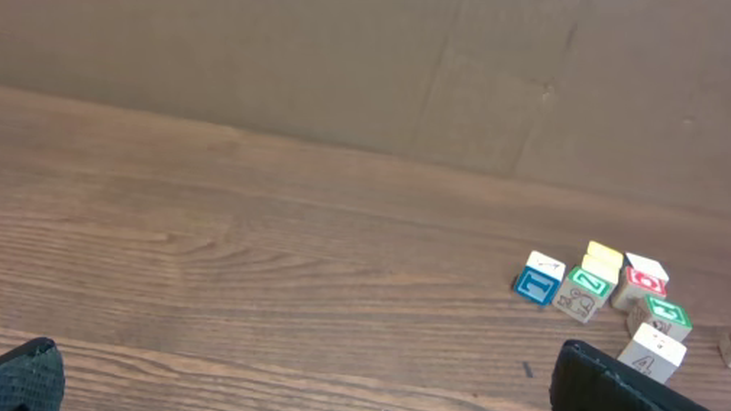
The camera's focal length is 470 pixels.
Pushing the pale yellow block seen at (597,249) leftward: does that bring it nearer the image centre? yes
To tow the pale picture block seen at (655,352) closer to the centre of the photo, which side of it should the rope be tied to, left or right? left
